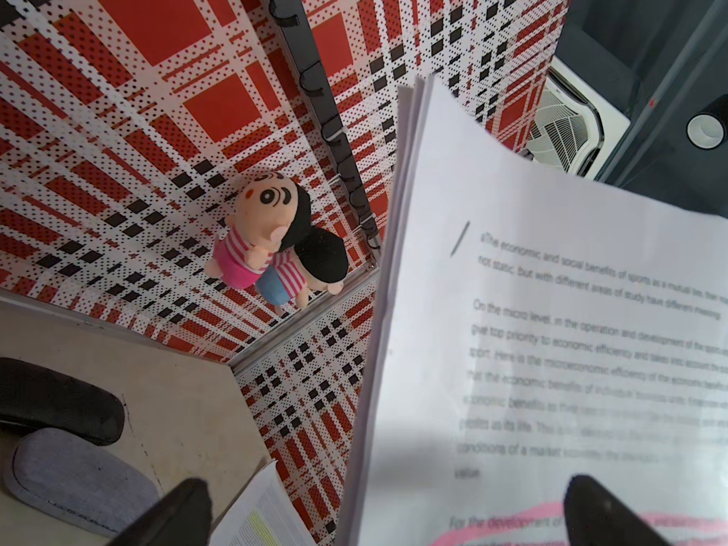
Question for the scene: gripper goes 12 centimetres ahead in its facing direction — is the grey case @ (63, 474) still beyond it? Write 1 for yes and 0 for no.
1

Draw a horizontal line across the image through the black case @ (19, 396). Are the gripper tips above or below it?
below

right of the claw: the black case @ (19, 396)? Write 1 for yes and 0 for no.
0

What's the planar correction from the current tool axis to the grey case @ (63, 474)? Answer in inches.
left 11.9 inches and down 8.4 inches

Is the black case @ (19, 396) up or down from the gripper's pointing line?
down

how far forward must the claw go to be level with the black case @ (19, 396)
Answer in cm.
20.9 centimetres

